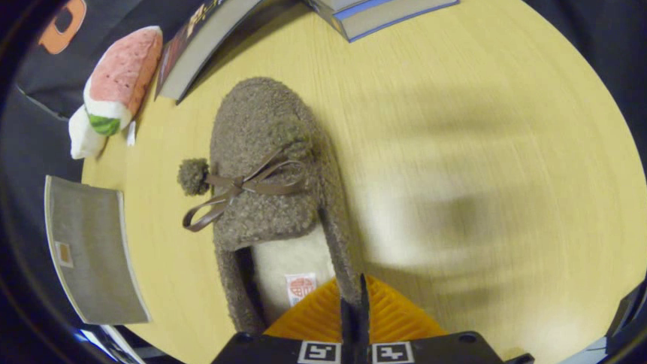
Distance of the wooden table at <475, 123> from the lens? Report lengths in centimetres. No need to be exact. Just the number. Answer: 16
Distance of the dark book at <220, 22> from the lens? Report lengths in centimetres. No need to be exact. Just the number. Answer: 21
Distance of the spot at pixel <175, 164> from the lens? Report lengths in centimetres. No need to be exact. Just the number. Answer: 27
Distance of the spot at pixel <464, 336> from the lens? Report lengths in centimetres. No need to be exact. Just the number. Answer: 6
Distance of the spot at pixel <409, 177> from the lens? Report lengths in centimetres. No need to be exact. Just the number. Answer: 17
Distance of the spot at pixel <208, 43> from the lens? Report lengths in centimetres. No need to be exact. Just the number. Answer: 23
